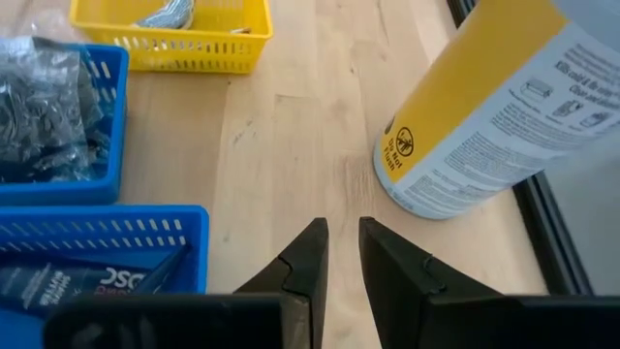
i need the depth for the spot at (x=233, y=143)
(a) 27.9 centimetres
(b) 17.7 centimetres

(a)

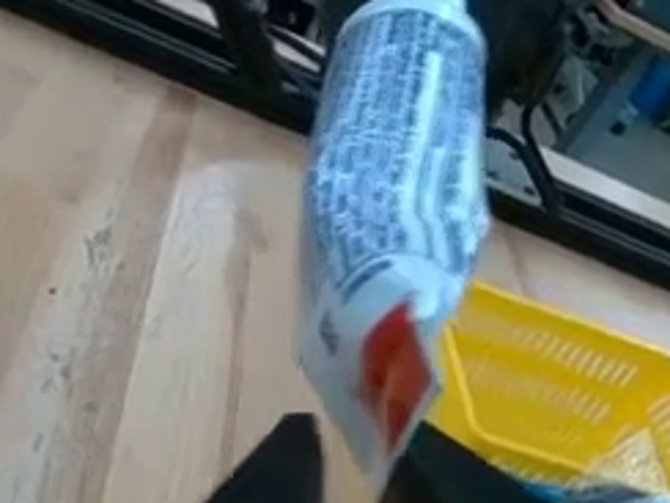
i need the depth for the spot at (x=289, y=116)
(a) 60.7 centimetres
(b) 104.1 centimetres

(a)

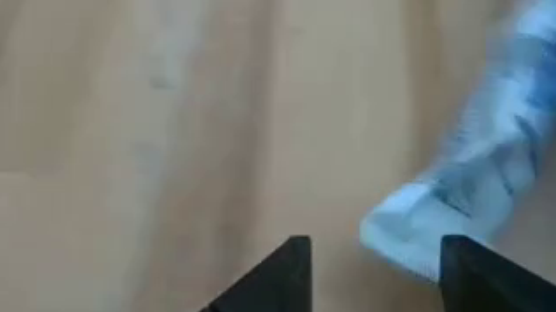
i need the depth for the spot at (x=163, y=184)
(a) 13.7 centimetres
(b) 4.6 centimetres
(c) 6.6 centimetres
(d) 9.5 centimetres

(a)

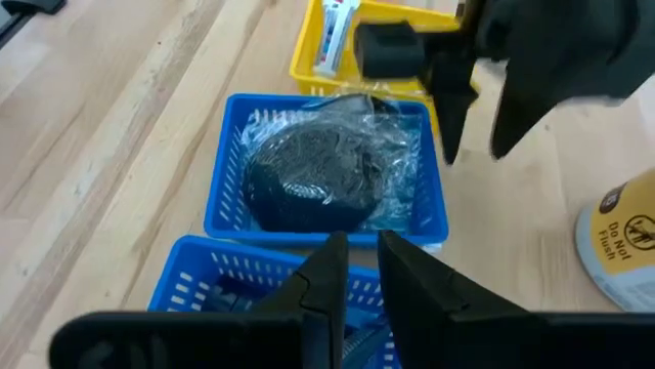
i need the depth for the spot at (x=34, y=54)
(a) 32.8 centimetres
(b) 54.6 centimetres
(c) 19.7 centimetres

(a)

